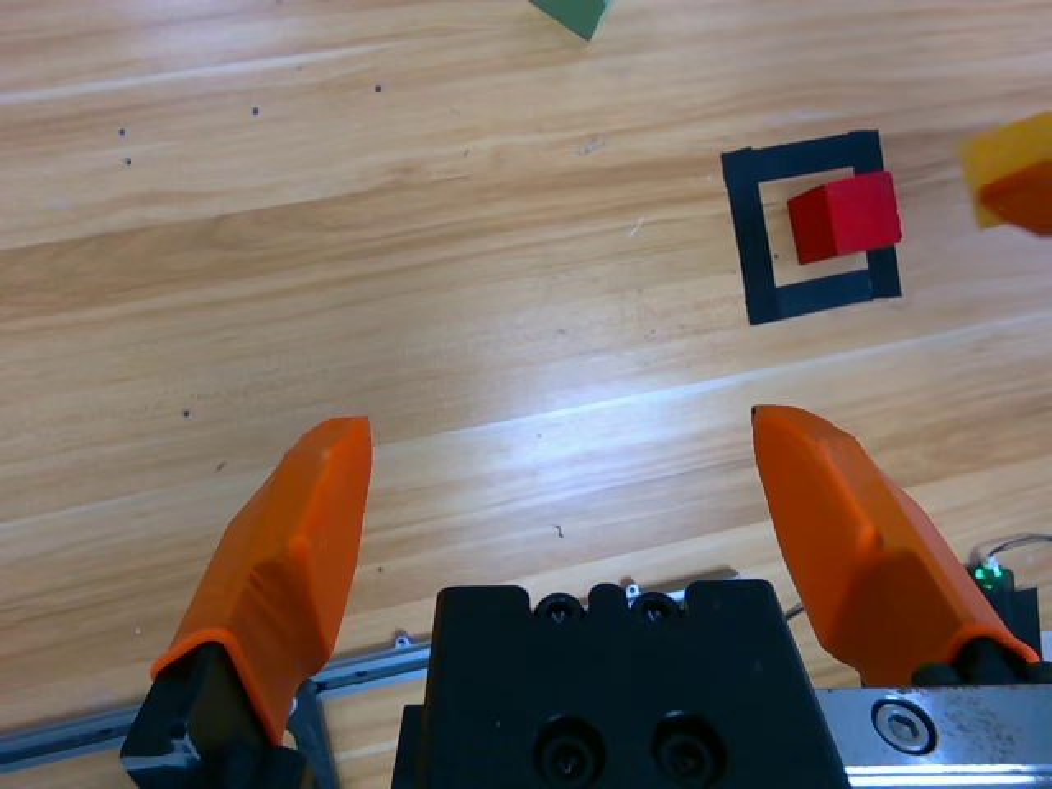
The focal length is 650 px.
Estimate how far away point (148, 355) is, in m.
0.345
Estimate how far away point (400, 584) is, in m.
0.367
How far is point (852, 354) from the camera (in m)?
0.394
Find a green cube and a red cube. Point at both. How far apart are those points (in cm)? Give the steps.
Green cube: at (582, 25), depth ≈ 35.7 cm
Red cube: at (845, 217), depth ≈ 34.8 cm
Offset across the image ≈ 17.9 cm
Depth offset = 35.7 − 34.8 = 0.9 cm
Total distance = √(offset across the image² + depth offset²) = √(17.9² + 0.9²) = 17.9 cm
